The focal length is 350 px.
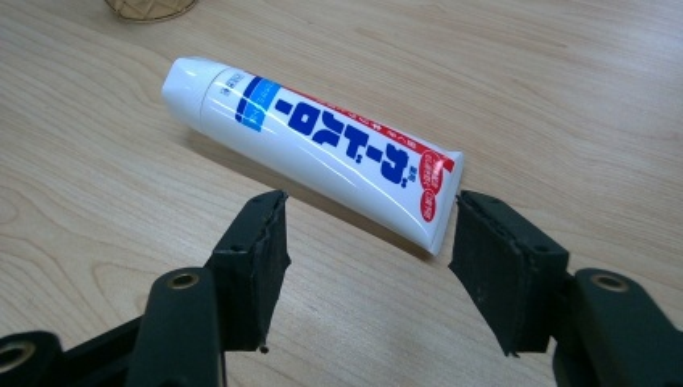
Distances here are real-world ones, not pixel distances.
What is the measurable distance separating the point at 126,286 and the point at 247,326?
11.0cm

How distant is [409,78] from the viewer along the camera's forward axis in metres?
0.230

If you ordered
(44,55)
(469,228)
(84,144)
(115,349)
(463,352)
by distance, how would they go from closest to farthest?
(115,349), (469,228), (463,352), (84,144), (44,55)

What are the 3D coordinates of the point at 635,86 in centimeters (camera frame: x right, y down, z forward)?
(19.4, -7.0, 22.9)

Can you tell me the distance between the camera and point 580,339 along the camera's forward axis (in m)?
0.062

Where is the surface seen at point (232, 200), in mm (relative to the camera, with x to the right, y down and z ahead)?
(-54, 4, 177)

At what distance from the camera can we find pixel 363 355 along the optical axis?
138mm

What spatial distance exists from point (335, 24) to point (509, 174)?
168 mm

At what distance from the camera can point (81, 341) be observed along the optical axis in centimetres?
13.9

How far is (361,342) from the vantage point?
0.141 meters

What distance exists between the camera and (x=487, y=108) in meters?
0.216

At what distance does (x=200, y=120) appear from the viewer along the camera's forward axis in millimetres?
172

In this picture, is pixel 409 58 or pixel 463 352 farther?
pixel 409 58

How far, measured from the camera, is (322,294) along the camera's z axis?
0.152 m

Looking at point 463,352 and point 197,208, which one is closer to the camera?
point 463,352

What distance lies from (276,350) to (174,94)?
0.424 feet

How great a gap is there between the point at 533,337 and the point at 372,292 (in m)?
0.084

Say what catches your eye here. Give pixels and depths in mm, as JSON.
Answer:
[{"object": "white toothpaste tube", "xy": [314, 149], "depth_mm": 161}]
